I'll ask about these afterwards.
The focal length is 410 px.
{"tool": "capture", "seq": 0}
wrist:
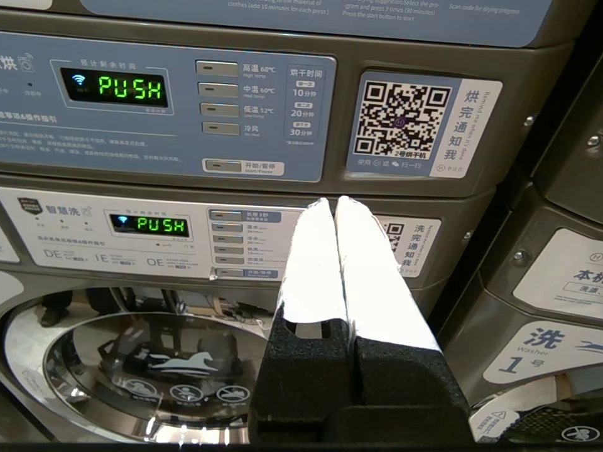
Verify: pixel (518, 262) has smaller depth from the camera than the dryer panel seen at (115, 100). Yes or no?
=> No
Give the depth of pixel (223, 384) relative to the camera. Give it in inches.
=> ~25.4 inches
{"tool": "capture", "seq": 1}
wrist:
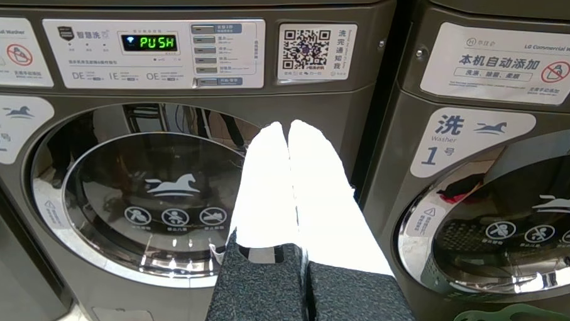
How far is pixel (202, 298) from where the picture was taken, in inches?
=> ~40.6 inches
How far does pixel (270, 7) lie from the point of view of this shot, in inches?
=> ~19.8 inches
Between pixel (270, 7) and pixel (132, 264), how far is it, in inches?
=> ~25.9 inches
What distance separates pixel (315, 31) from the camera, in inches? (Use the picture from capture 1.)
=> ~21.1 inches
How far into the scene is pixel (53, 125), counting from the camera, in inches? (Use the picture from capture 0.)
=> ~12.0 inches
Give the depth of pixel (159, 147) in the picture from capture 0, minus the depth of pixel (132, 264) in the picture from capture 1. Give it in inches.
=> -22.8 inches
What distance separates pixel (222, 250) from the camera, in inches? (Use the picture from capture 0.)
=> ~15.7 inches
